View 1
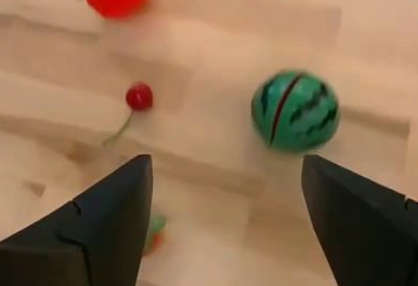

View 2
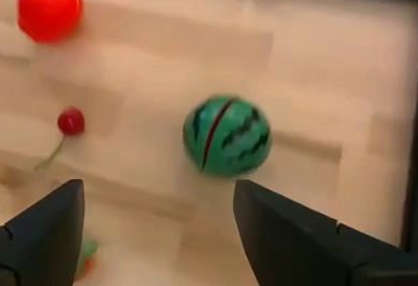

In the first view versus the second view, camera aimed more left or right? Left.
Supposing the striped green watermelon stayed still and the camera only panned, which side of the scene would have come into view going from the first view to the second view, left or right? Right.
